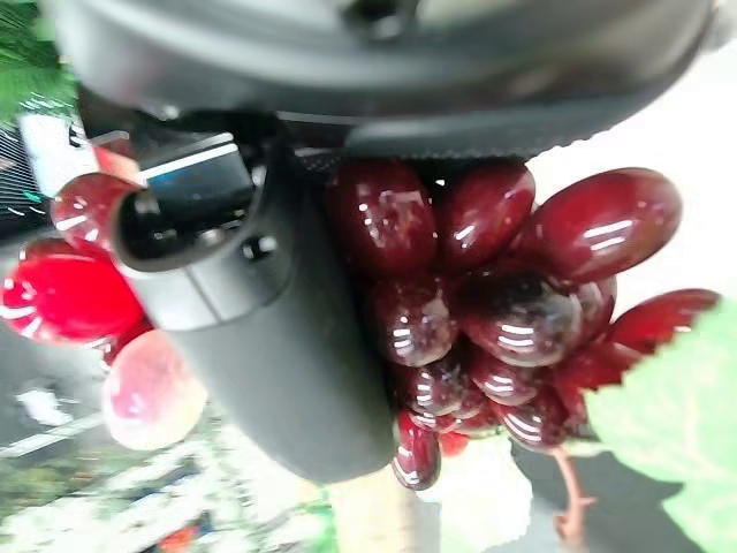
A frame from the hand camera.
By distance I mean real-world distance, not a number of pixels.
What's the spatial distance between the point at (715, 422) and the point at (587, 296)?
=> That's roughly 3.1 centimetres.
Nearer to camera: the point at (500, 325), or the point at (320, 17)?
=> The nearer one is the point at (320, 17).
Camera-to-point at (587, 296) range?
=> 7.5 centimetres.
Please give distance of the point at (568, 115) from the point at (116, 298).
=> That's roughly 11.1 centimetres.
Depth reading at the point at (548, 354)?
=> It's 7.0 centimetres away.
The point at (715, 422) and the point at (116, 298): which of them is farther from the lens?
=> Looks like the point at (116, 298).
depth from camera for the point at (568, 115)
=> Looks like 5.0 centimetres.
